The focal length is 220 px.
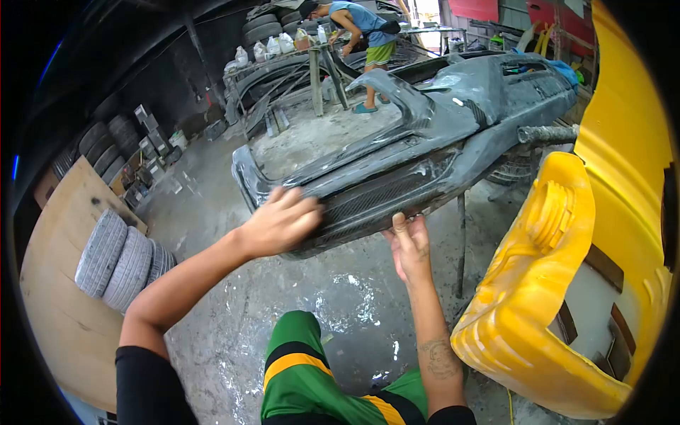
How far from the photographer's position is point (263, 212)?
309 mm

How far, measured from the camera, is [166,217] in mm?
1818

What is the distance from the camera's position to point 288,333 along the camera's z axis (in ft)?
1.78

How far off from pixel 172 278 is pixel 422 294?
15.20 inches

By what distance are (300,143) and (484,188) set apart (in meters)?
1.59

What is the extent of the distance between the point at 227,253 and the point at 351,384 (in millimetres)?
740

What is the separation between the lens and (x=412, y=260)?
1.080 feet

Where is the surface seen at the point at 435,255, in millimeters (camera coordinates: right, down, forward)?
(442, 190, 1015)

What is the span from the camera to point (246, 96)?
3045 millimetres

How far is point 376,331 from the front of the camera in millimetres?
795

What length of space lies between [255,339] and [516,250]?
1071 mm

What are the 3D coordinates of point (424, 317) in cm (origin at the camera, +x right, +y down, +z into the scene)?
(13.1, 17.2, 32.5)

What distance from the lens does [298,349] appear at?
50.4 centimetres

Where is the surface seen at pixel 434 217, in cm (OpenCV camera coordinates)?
(48.8, 0.2, 114.4)

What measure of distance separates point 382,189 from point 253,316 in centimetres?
97.3

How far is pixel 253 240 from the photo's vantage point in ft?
0.98

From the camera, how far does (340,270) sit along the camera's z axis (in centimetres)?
102.6
